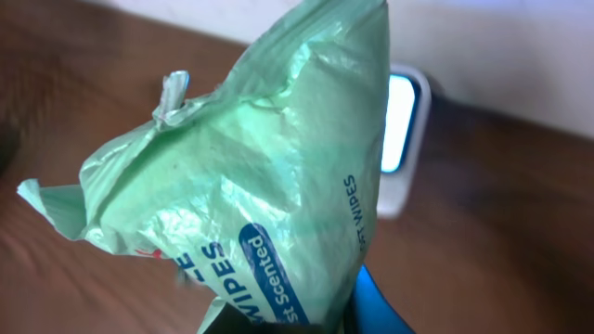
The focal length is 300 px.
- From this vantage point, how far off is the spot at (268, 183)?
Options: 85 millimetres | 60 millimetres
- 60 millimetres
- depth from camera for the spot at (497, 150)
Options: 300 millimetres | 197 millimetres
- 300 millimetres
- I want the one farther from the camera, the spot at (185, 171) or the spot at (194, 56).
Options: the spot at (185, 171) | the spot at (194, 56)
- the spot at (194, 56)
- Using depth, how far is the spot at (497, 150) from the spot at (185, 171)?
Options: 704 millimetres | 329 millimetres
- 329 millimetres
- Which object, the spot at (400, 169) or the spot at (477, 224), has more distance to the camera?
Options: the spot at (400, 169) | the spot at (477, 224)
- the spot at (477, 224)
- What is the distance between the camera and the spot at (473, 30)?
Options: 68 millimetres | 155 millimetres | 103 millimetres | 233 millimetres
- 233 millimetres
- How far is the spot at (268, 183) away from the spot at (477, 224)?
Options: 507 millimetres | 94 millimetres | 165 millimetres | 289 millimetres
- 289 millimetres
